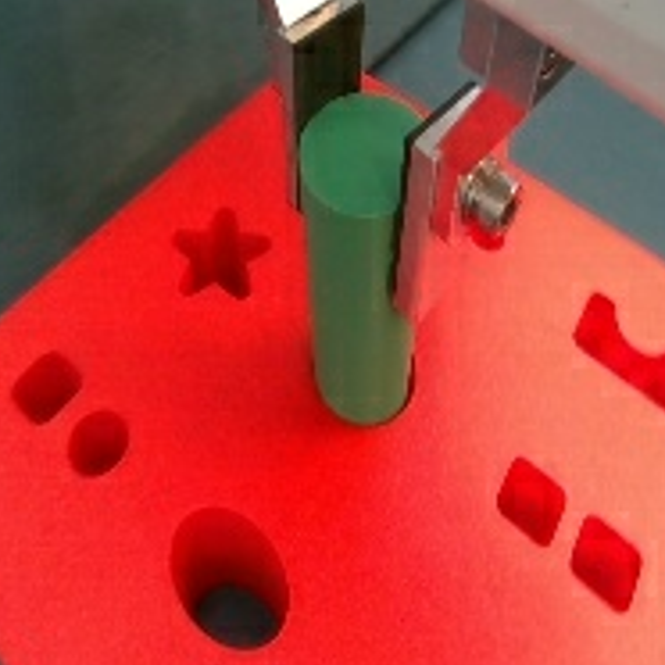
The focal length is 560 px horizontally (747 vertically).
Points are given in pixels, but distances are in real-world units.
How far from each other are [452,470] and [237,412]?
0.070m

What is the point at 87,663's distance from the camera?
143 millimetres

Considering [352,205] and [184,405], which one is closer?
[352,205]

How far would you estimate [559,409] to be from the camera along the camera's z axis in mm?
192

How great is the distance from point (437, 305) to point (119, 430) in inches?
4.58

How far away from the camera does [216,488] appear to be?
0.169 m

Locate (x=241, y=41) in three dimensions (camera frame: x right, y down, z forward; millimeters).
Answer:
(-47, -113, 290)

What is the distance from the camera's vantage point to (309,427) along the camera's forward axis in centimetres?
18.1

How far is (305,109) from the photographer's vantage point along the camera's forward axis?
0.136 m

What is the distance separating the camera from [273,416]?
0.182 m

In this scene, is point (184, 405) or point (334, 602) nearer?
point (334, 602)

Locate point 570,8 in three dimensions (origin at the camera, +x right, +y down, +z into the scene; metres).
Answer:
(0.029, -0.030, 0.069)

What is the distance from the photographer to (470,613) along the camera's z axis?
0.514ft

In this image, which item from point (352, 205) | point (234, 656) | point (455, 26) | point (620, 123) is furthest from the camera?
point (455, 26)

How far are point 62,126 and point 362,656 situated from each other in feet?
0.638

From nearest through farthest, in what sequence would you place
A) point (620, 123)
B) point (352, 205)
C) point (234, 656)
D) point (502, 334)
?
point (352, 205), point (234, 656), point (502, 334), point (620, 123)

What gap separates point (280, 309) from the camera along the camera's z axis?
0.204m

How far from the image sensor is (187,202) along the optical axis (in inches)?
8.92

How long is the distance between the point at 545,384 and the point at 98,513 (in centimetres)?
14.9

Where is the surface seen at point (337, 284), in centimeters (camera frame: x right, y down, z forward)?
(0.1, -0.9, 13.9)

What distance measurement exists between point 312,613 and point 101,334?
0.334 feet

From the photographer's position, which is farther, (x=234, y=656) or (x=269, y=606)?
(x=269, y=606)

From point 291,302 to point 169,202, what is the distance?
63 millimetres
